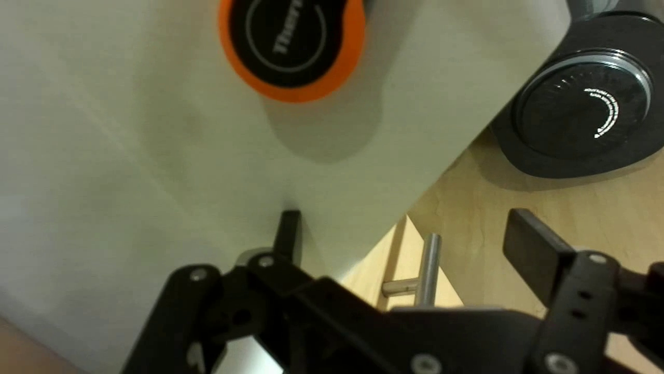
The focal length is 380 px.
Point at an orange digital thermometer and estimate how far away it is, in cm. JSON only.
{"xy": [291, 39], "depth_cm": 10.5}
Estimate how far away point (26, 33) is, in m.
0.118
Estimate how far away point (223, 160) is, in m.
0.142
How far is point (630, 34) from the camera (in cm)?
42.6
